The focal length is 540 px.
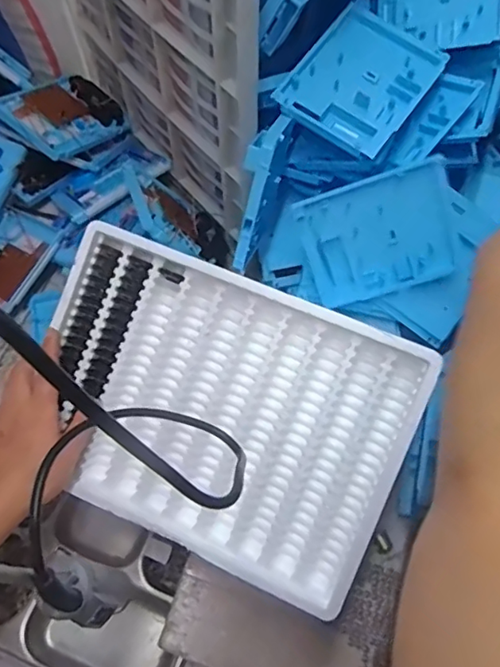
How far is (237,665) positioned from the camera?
0.567m

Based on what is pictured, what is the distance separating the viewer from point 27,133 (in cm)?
73.8

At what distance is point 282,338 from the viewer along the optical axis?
0.496 m

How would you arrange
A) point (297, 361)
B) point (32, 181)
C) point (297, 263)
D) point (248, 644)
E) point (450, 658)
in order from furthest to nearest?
point (32, 181), point (297, 263), point (248, 644), point (297, 361), point (450, 658)

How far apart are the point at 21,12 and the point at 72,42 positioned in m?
0.079

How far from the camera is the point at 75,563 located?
1.054ft

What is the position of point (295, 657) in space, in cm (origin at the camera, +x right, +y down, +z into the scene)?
(4.6, 33.1, 56.0)

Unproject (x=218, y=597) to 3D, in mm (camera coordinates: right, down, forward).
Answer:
(-33, 284, 587)

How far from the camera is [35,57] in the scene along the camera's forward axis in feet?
2.862

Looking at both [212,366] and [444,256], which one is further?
[444,256]

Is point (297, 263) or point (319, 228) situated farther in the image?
point (297, 263)

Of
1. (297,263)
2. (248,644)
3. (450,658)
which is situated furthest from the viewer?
(297,263)

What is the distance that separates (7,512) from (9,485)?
0.022 m

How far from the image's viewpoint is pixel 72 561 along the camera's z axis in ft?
1.054

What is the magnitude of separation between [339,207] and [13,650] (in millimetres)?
579

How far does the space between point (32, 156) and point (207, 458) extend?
56.3 centimetres

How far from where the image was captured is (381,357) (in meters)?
0.478

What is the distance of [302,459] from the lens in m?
0.498

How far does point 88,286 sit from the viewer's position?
21.11 inches

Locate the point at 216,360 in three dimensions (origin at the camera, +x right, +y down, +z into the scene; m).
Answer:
(-0.032, 0.026, 0.514)

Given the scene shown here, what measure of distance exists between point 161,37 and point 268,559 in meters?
0.566

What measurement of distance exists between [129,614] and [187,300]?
1.218 ft

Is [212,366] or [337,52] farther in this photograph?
[337,52]
